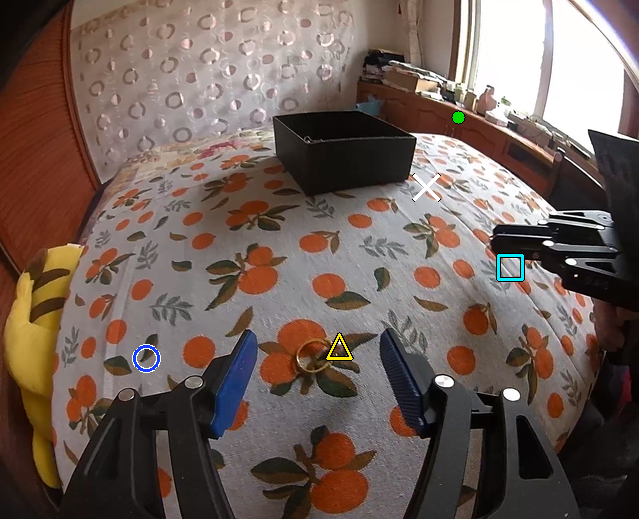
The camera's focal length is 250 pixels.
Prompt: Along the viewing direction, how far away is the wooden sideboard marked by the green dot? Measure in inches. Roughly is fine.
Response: It's 43 inches away.

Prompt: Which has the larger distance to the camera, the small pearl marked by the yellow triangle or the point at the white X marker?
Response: The more distant is the point at the white X marker.

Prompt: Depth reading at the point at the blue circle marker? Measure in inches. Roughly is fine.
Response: About 5 inches.

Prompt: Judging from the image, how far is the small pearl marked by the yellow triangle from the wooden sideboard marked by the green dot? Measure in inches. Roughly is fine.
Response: Close to 64 inches.

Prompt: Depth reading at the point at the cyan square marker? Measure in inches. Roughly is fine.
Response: I'd say 7 inches.

